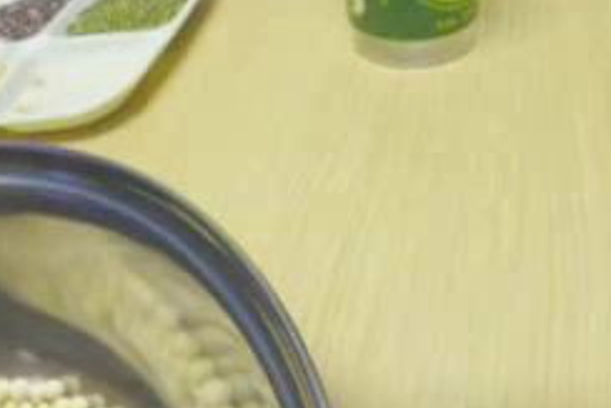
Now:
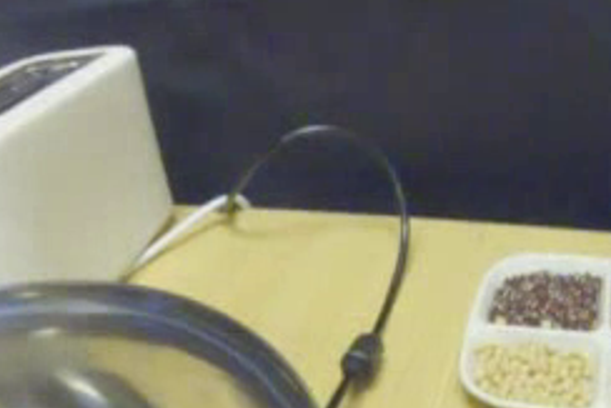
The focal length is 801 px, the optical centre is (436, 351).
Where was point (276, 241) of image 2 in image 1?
out of view
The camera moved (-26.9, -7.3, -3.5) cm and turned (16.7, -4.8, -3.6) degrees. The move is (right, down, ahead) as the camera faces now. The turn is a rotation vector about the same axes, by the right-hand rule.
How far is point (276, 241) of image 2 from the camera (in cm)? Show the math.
Same point in image 1: out of view, so can't triangulate
Estimated depth ~ 59.1 cm
